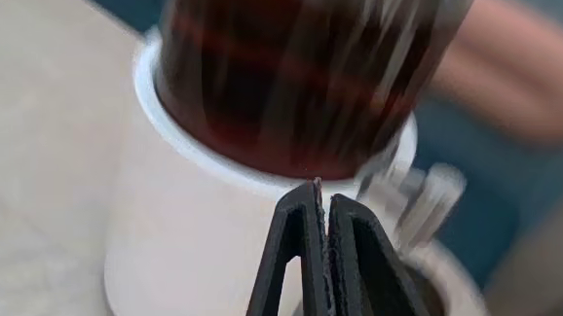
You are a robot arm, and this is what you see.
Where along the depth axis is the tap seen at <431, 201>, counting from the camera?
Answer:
about 39.7cm
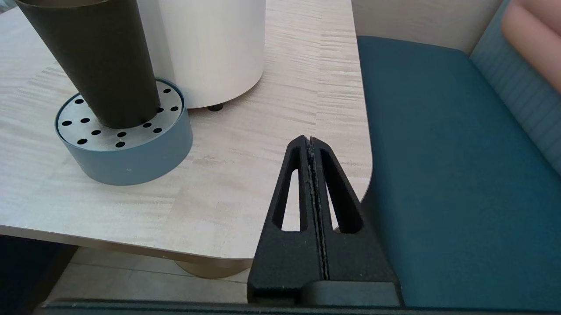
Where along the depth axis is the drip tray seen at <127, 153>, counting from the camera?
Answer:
about 24.7cm
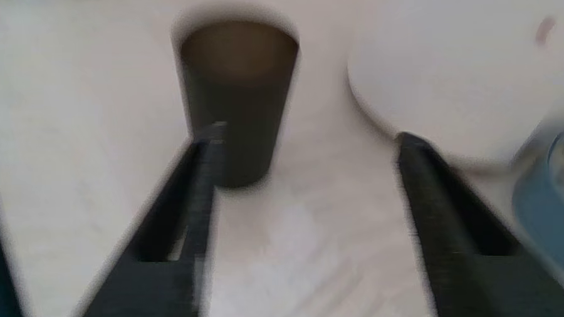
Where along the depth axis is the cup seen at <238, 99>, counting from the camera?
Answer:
about 24.9cm
